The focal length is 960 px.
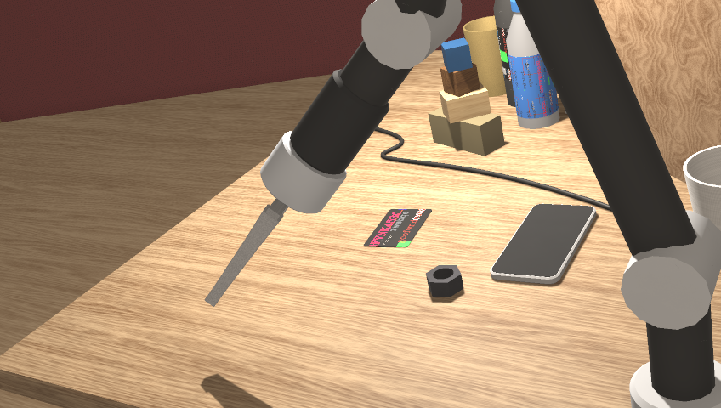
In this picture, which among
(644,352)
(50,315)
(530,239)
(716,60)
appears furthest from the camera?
(50,315)

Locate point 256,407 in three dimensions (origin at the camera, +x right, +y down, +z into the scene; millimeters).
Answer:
(-92, 179, 843)

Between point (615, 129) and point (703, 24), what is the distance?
375 mm

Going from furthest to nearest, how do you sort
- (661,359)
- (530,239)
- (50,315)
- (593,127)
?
(50,315)
(530,239)
(661,359)
(593,127)

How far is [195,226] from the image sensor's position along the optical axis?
47.49 inches

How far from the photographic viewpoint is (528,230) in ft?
3.294

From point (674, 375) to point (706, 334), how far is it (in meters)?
0.038

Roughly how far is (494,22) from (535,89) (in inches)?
8.00

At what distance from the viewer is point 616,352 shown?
807 mm

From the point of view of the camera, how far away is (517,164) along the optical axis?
1171 millimetres

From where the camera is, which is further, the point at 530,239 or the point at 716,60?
the point at 530,239

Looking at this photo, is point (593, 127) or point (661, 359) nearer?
point (593, 127)

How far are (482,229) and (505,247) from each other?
2.61 inches

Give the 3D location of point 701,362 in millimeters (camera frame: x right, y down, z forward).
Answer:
(239, 111, 671)

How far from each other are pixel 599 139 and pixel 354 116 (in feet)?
0.715

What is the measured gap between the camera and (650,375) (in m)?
0.718

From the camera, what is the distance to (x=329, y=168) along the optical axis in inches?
31.05

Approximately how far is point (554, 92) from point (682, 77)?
275 mm

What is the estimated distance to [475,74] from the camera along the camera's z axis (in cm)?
121.2

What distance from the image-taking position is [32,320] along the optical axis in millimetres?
2758

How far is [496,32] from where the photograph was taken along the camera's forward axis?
1338 mm

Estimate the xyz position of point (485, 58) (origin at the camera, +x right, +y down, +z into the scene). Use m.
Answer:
(0.178, -0.207, 1.358)

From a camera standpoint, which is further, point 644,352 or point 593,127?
point 644,352
